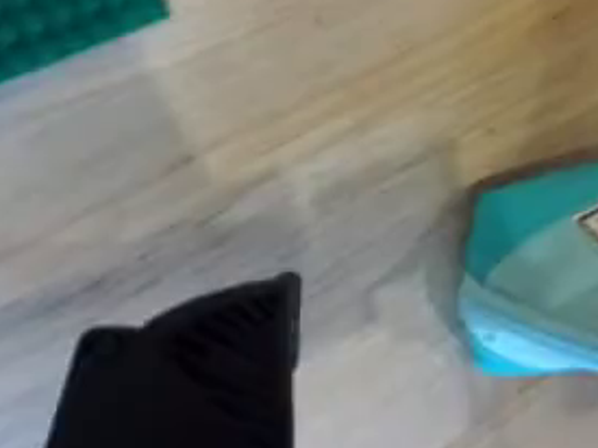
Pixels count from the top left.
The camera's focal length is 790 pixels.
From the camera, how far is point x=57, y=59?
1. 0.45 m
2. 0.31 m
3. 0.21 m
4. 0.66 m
3. 0.21 m
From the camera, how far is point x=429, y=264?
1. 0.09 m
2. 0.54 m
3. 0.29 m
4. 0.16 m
3. 0.29 m
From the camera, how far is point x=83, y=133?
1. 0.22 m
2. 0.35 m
1. 0.22 m
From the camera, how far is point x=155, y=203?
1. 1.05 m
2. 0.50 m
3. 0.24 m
3. 0.24 m
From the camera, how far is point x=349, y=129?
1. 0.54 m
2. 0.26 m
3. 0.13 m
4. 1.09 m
2. 0.26 m
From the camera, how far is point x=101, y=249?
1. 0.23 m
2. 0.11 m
1. 0.23 m
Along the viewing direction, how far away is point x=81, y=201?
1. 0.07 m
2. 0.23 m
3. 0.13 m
2. 0.23 m
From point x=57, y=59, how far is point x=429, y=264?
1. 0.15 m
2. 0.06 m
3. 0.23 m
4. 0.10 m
1. 0.15 m
